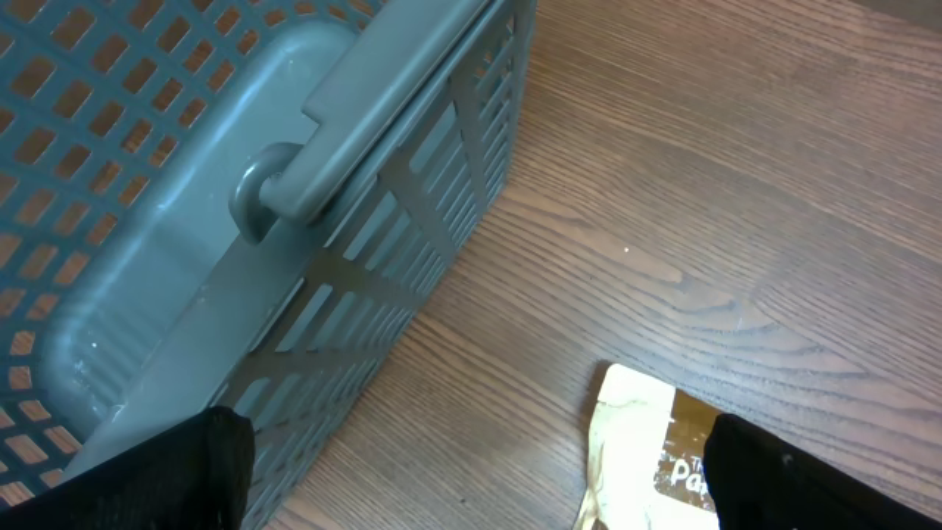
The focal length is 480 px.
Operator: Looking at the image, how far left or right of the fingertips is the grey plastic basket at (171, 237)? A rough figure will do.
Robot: 24 centimeters left.
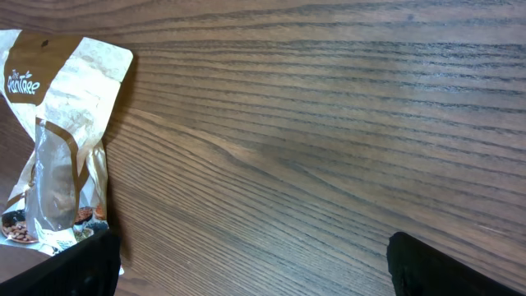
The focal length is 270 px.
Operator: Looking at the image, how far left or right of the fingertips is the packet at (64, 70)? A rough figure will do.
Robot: 15 centimeters left.
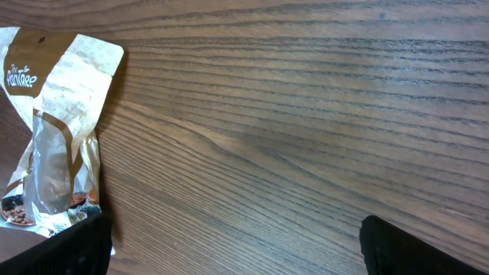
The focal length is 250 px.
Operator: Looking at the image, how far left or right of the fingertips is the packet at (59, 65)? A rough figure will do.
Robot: 15 centimeters left.
